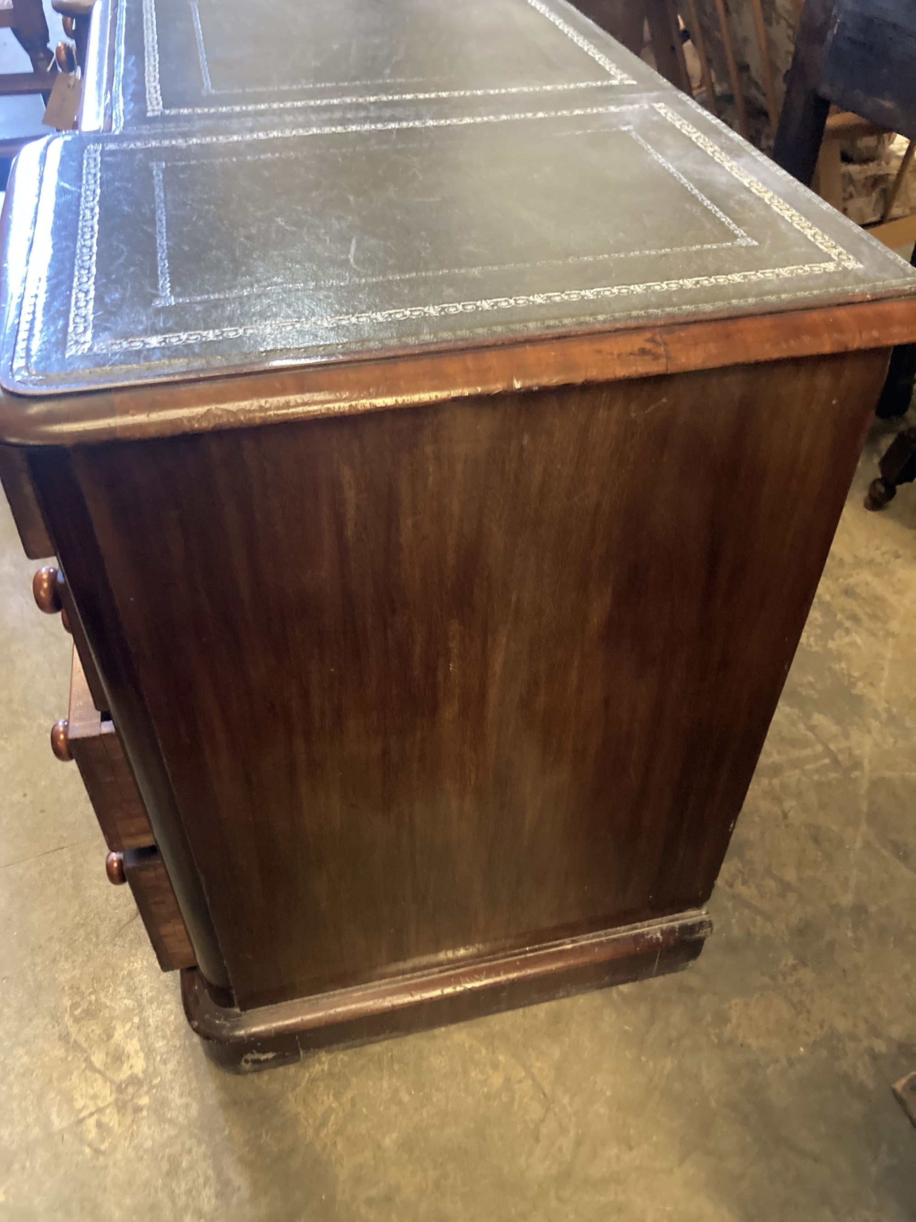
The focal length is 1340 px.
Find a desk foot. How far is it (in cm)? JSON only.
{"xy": [438, 994], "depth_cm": 148.9}
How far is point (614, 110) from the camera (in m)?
1.331
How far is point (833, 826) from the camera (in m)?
1.746
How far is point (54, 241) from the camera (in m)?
1.100
